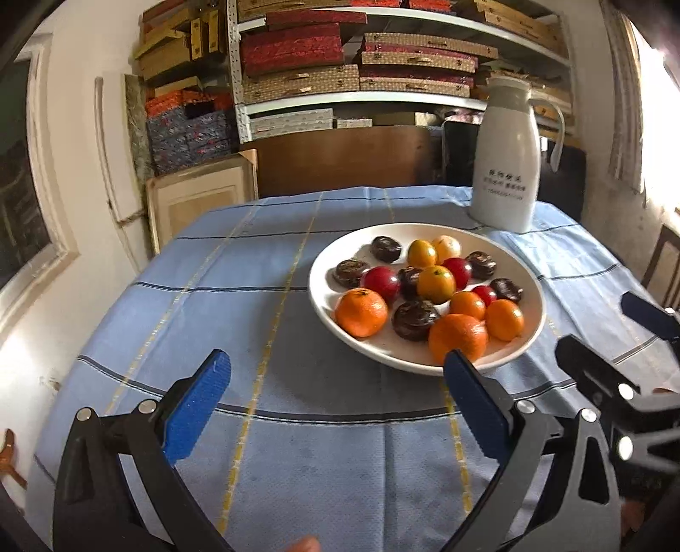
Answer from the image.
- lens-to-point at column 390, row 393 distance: 193 mm.
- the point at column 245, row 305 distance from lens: 299 mm.
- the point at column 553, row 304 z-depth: 245 mm.
